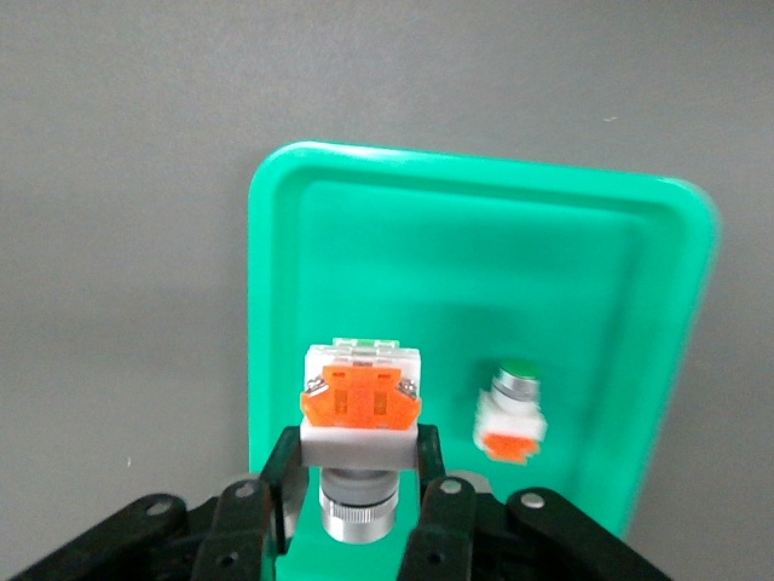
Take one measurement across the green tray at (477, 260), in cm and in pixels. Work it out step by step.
Physical size: about 26.3 cm
Edges: (248, 287), (679, 362)
Size in the image = sqrt((679 - 248)^2 + (362 - 287)^2) = 437 px
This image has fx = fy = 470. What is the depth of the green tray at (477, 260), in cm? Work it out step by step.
Depth = focal length * physical size / size in the image = 470 * 26.3 / 437 = 28.3 cm
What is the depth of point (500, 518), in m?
0.112
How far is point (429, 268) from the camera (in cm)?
29.9
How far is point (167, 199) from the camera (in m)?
0.295
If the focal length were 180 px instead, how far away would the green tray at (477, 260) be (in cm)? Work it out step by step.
Depth = focal length * physical size / size in the image = 180 * 26.3 / 437 = 10.8 cm
